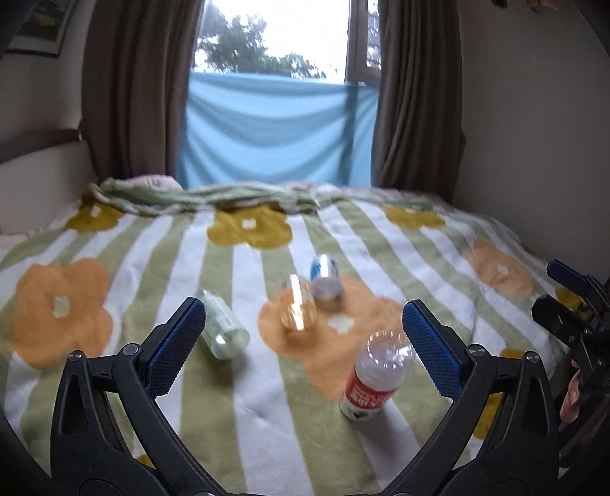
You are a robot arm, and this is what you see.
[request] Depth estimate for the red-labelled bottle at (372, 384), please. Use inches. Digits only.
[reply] 7.3
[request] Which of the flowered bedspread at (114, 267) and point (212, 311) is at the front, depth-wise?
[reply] point (212, 311)
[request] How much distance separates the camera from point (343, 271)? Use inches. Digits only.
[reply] 20.6
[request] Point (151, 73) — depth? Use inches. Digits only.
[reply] 25.6
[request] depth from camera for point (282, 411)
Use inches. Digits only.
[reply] 8.9
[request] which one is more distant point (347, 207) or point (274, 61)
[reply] point (274, 61)
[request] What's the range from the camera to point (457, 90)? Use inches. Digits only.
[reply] 38.7
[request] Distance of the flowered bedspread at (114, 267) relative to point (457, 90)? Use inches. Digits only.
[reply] 68.1
